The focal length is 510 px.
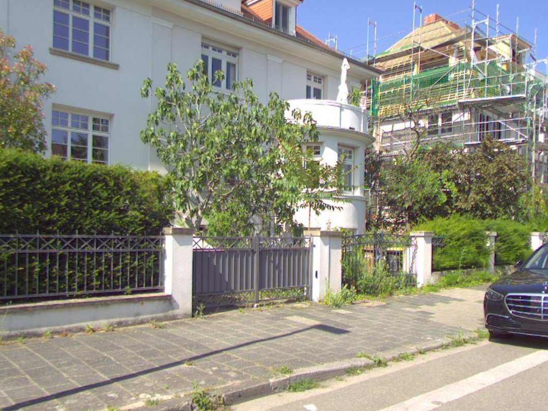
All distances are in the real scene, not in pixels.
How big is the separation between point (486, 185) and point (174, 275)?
56.8 ft

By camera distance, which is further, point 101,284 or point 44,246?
point 101,284

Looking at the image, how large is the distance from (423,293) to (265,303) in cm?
443

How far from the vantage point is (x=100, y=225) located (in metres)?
7.12

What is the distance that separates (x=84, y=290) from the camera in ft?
22.6

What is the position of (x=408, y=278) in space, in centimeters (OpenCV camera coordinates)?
(331, 174, 1274)

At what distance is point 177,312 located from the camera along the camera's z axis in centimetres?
772

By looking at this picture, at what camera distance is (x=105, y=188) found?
23.9 ft

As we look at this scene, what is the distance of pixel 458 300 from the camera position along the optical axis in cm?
1098

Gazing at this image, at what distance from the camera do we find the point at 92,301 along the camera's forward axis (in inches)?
266

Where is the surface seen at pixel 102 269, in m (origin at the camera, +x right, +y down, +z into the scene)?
(-2.50, 0.90, 7.21)

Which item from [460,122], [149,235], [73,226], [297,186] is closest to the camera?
[73,226]

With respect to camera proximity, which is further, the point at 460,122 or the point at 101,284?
the point at 460,122

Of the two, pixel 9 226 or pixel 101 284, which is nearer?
pixel 9 226

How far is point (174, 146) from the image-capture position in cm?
1298

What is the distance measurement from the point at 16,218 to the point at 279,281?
187 inches

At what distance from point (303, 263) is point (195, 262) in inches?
101

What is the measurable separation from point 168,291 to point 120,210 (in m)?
1.40

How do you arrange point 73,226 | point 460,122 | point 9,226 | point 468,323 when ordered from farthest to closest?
point 460,122 → point 468,323 → point 73,226 → point 9,226

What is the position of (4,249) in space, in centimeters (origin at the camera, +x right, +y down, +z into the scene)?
(-339, 53, 618)

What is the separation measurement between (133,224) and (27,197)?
1515 mm

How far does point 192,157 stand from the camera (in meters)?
14.5

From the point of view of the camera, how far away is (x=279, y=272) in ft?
31.0
